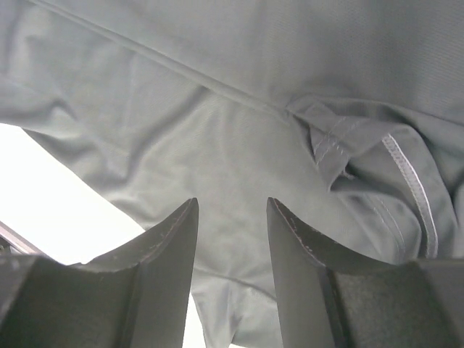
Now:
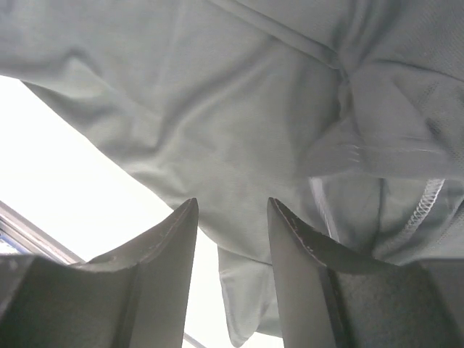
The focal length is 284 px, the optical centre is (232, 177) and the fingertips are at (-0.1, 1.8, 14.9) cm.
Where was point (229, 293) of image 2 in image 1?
[201, 307]
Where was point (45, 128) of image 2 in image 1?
[40, 165]
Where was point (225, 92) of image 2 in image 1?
[174, 131]
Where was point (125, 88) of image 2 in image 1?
[98, 129]
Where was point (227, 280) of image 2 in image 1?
[197, 294]
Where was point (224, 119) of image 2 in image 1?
[177, 153]
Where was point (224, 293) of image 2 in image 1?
[197, 307]
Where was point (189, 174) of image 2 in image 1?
[156, 200]
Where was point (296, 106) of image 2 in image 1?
[231, 141]
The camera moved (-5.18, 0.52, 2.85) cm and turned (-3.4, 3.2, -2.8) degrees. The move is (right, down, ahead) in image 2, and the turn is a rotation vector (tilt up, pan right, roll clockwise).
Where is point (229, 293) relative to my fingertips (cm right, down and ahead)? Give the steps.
In image 1: (201, 307)
Lens distortion: small
Corrected for the turn = (201, 307) rotated by (3.4, -3.2, 2.8) degrees = (180, 286)
Parallax in x = 180 - 229 = -49 px
Pixels from centre = 180 - 232 = -52 px
Depth = (focal length * move right - pixels from centre * move ahead) / parallax = (284 * (-5.18) - (-52) * 2.85) / (-49) = (-1471.12 - (-148.2)) / (-49) = -1322.92 / (-49) = 27.0 cm
Right of the camera = (x - centre x) * depth / focal length = (229 - 232) * 27.0 / 284 = -0.3 cm
Down from the camera = (y - centre y) * depth / focal length = (293 - 177) * 27.0 / 284 = 11.0 cm
From the fingertips = (right, down, depth) - fingertips = (-0.3, 11.0, 27.0) - (-0.1, 1.8, 14.9) = (-0.2, 9.2, 12.1) cm
Would closing now pinch that exact spot? no
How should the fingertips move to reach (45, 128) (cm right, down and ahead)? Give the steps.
In image 1: (40, 165)
Lens distortion: small
Corrected for the turn = (40, 165) rotated by (3.4, -3.2, 2.8) degrees = (16, 137)
Parallax in x = 16 - 45 = -29 px
Pixels from centre = 16 - 232 = -216 px
Depth = (focal length * move right - pixels from centre * move ahead) / parallax = (284 * (-5.18) - (-216) * 2.85) / (-29) = (-1471.12 - (-615.6)) / (-29) = -855.52 / (-29) = 29.5 cm
Right of the camera ~ -19.8 cm
Down from the camera ~ -5.2 cm
From the fingertips = (right, down, depth) - fingertips = (-19.8, -5.2, 29.5) - (-0.1, 1.8, 14.9) = (-19.7, -7.0, 14.6) cm
Would closing now pinch that exact spot? no
